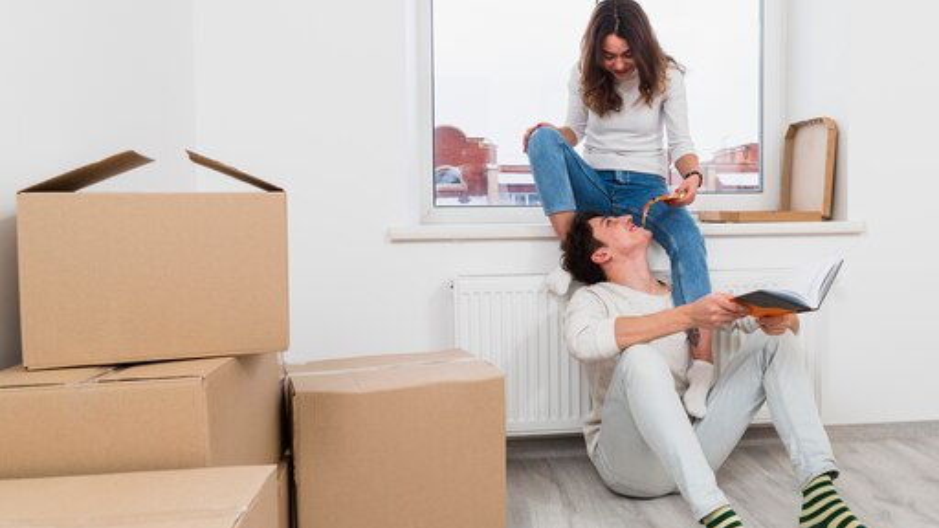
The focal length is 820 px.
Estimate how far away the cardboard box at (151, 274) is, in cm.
110.0
